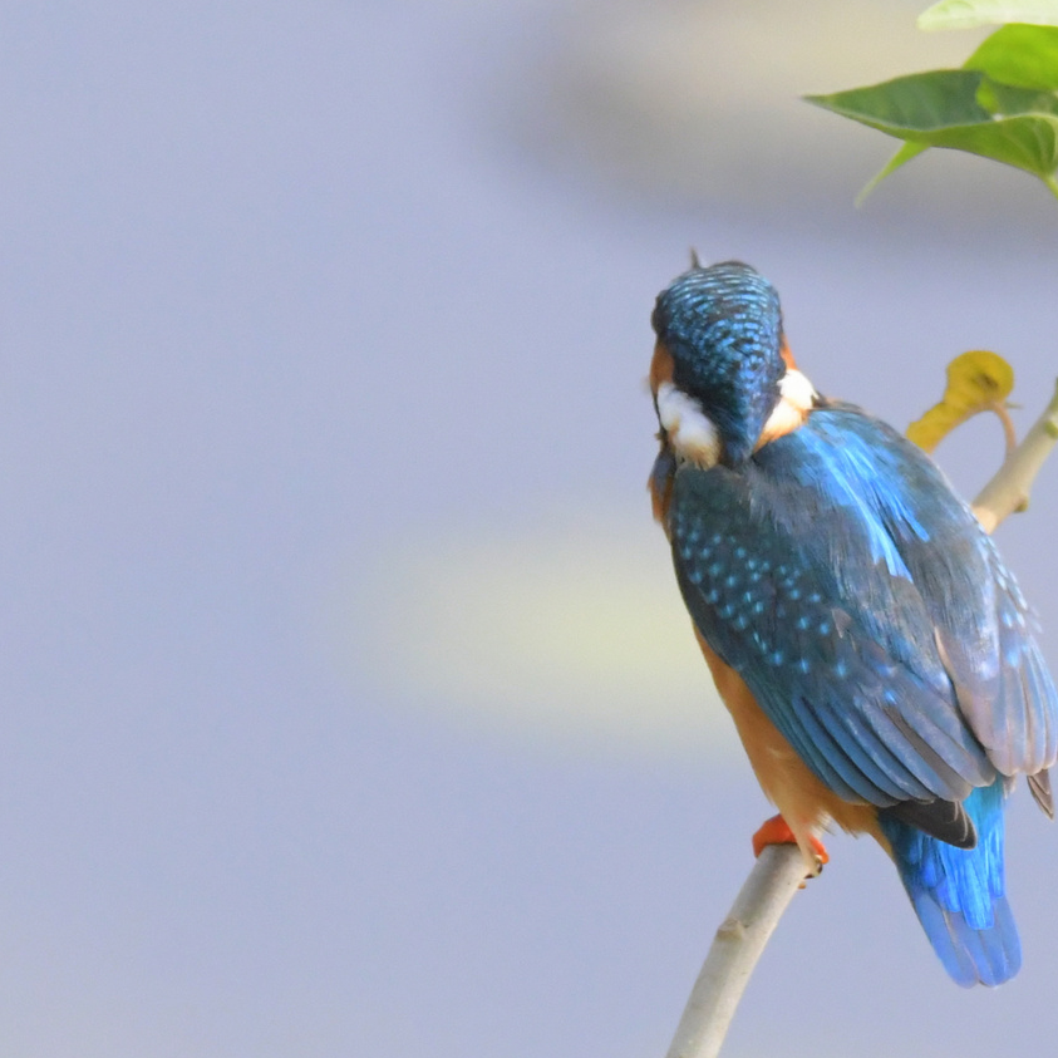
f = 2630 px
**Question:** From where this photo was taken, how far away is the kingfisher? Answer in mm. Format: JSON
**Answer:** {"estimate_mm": 448}

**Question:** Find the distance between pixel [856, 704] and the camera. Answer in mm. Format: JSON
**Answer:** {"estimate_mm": 442}

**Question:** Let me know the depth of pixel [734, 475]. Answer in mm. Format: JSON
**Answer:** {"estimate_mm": 463}

